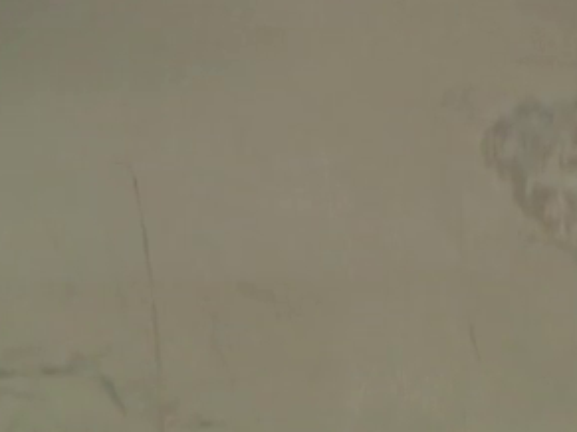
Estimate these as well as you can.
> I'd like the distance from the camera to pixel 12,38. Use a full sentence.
Pixel 12,38 has a depth from the camera of 338 millimeters.
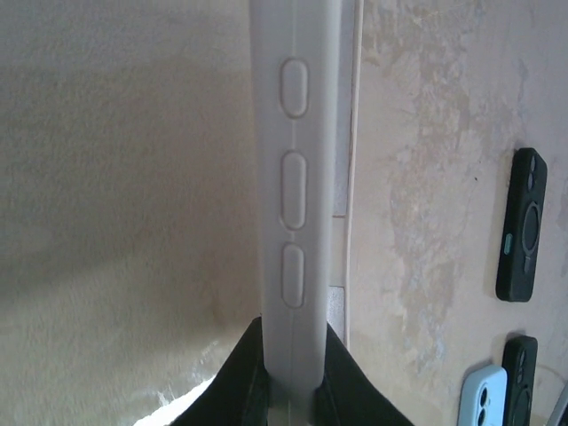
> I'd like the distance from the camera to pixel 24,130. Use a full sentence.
Pixel 24,130 has a depth from the camera of 94 millimeters.
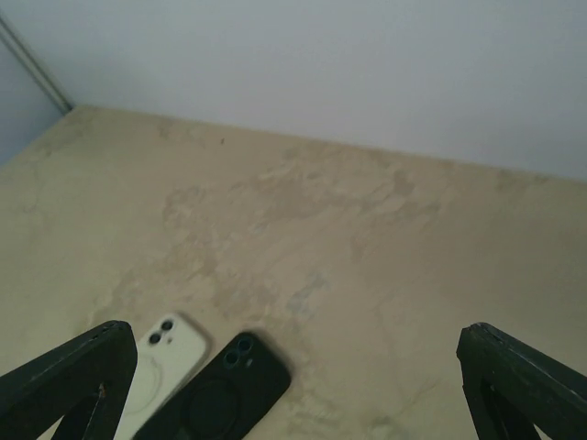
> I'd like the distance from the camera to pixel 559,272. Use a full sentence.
Pixel 559,272 has a depth from the camera of 354 millimeters.
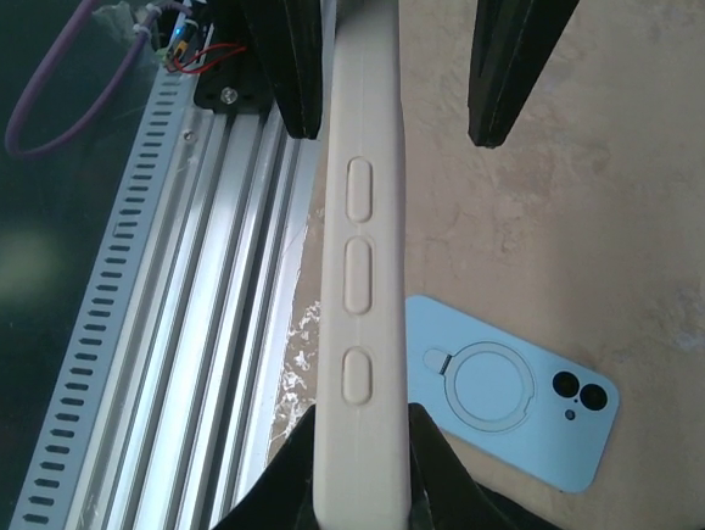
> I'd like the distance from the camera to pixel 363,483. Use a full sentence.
Pixel 363,483 has a depth from the camera of 56 millimeters.
